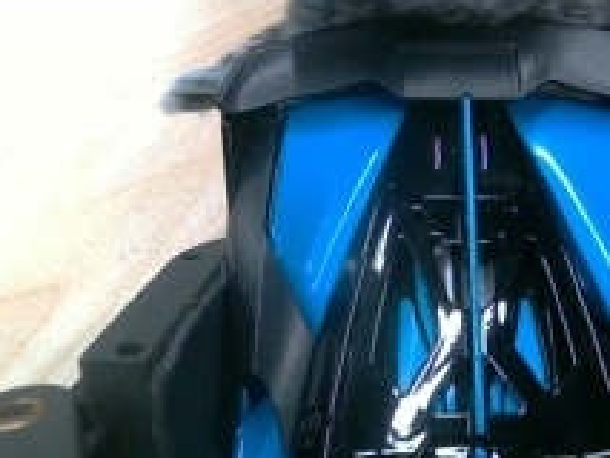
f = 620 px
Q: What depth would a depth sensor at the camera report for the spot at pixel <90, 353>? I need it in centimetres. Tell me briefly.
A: Roughly 6.6 centimeters from the viewpoint.
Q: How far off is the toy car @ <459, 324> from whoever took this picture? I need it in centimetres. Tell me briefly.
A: Roughly 7.3 centimeters from the viewpoint.
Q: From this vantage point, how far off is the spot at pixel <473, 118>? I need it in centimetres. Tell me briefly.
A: About 8.0 centimeters.
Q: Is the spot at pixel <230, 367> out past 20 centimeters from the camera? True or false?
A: False.
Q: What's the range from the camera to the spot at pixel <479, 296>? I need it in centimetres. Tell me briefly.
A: The camera is 7.4 centimeters from the spot at pixel <479, 296>.
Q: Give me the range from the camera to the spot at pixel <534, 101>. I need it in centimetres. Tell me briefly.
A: Its depth is about 8.0 centimeters.
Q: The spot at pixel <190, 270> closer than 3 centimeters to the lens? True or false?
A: False.
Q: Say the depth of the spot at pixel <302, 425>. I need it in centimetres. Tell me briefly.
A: Looks like 7.2 centimeters.
